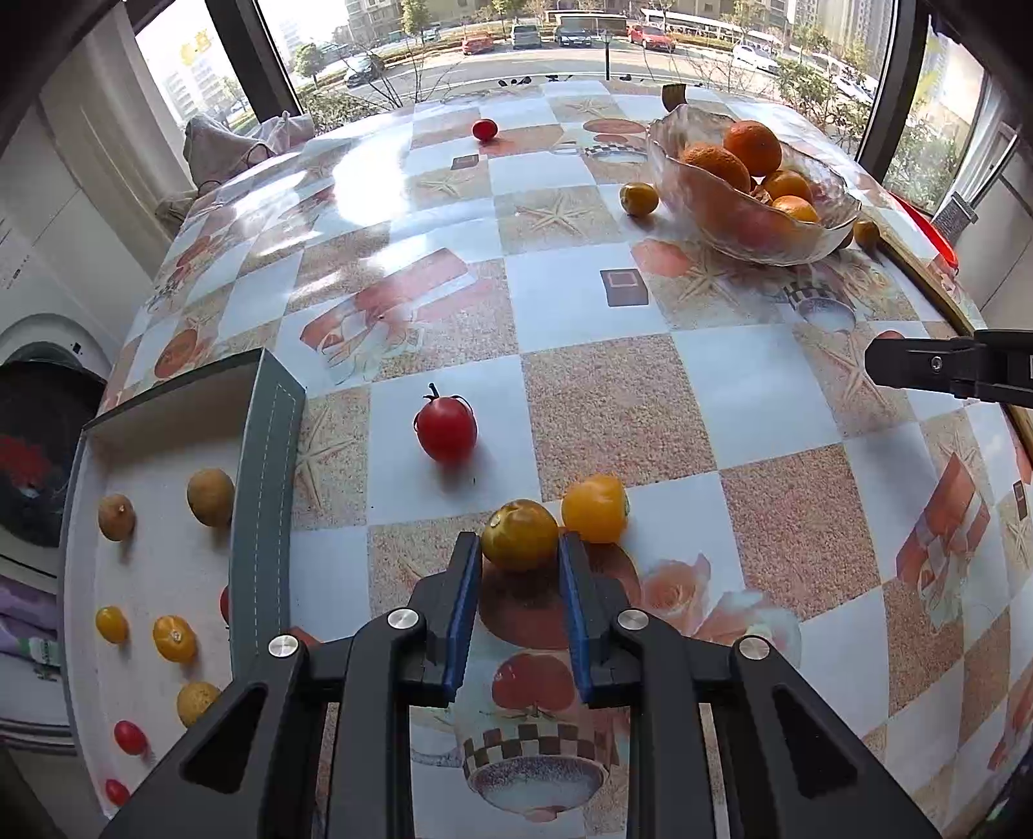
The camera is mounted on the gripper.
The yellow cherry tomato @ 597,502 measures 2.1 centimetres across.
The yellow fruit @ 640,199 and the small red cherry tomato @ 446,426 differ in depth, and the closer of them is the small red cherry tomato.
A gripper closing on the small red cherry tomato @ 446,426 needs an opening of about 2.3 centimetres.
